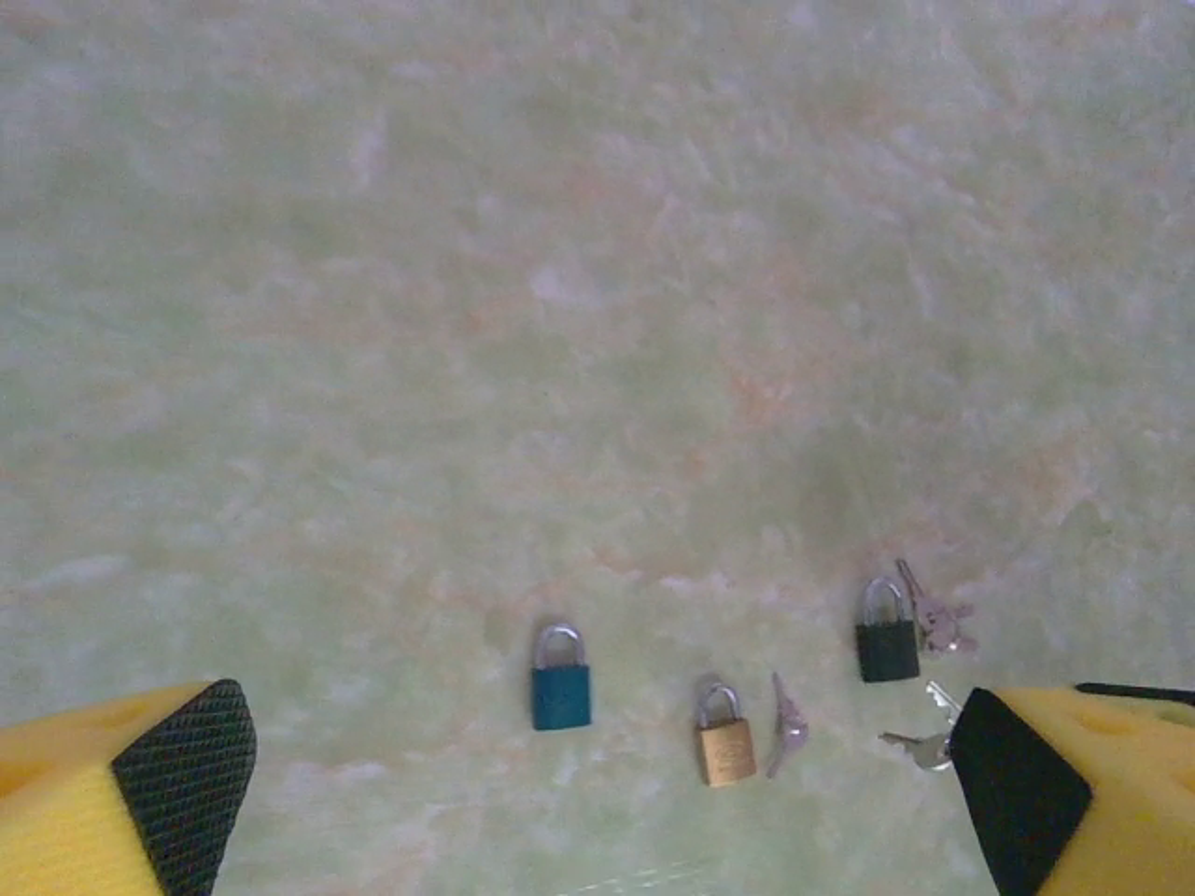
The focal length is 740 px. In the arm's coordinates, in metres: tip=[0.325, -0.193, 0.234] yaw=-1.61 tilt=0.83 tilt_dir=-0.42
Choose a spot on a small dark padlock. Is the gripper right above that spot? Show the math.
Small dark padlock: pixel (557, 686)
Spot straight below the gripper: (402, 639)
Gap right in the picture ≈ 0.063 m
Gap up in the picture ≈ -0.018 m
Picture right, in the arm's axes = (cos(yaw), sin(yaw)) = (cos(-1.61), sin(-1.61)) = (-0.039, -0.999)
Picture up, in the arm's axes = (-sin(yaw), cos(yaw)) = (0.999, -0.039)
Move = gap right · picture right + gap up · picture up = 0.063 · (-0.039, -0.999) + (-0.018) · (0.999, -0.039) = (-0.020, -0.062) m
Target = tip + move = (0.325, -0.193) + (-0.020, -0.062) = (0.305, -0.255) m
Distance to move = √((-0.020)² + (-0.062)²) = 0.065 m
Lined up (within 0.02 m)? 0.065 ≥ 0.02, so no
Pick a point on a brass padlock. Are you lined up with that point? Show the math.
Brass padlock: pixel (729, 755)
Spot straight below the gripper: (402, 639)
Gap right in the picture ≈ 0.145 m
Gap up in the picture ≈ -0.049 m
Picture right, in the arm's axes = (cos(yaw), sin(yaw)) = (cos(-1.61), sin(-1.61)) = (-0.039, -0.999)
Picture up, in the arm's axes = (-sin(yaw), cos(yaw)) = (0.999, -0.039)
Move = gap right · picture right + gap up · picture up = 0.145 · (-0.039, -0.999) + (-0.049) · (0.999, -0.039) = (-0.055, -0.143) m
Target = tip + move = (0.325, -0.193) + (-0.055, -0.143) = (0.270, -0.336) m
Distance to move = √((-0.055)² + (-0.143)²) = 0.153 m
Lined up (within 0.02 m)? 0.153 ≥ 0.02, so no
